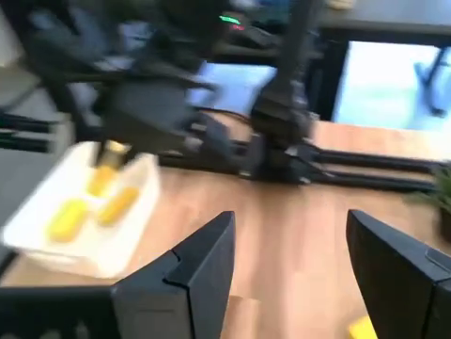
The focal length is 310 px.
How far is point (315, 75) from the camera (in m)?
0.851
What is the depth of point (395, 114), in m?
2.112
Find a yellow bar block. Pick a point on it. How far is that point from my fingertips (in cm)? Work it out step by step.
Where the fingertips would meet: pixel (294, 223), depth ≈ 10.9 cm
Yellow bar block: pixel (64, 229), depth ≈ 44.3 cm
Forward = object depth - fingertip depth = 44.3 - 10.9 = 33.4 cm
Right of the fingertips ≈ -30.4 cm
Down from the fingertips ≈ 6.7 cm
Distance = √(forward² + right² + down²) = √(33.4² + (-30.4)² + 6.7²) = 45.7 cm
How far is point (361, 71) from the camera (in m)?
2.465
